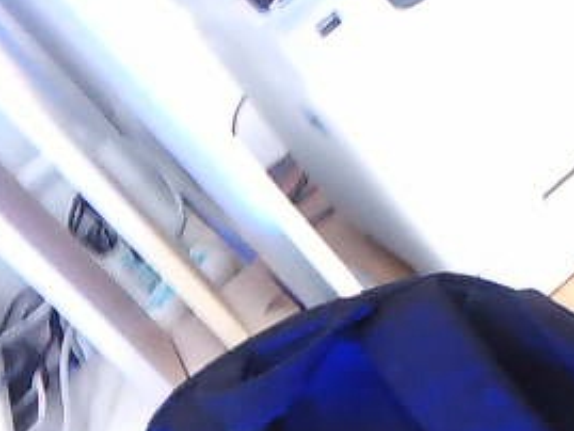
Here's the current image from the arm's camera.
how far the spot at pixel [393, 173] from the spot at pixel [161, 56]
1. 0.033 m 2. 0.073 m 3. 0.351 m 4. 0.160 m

4

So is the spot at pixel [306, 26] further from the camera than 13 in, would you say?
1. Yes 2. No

1

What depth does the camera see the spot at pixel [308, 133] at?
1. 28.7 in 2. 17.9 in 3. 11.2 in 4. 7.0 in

1

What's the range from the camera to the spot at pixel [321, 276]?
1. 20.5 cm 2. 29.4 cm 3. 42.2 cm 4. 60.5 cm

4

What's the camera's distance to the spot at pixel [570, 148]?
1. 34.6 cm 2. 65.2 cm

2

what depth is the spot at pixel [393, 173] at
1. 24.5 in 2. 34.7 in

1

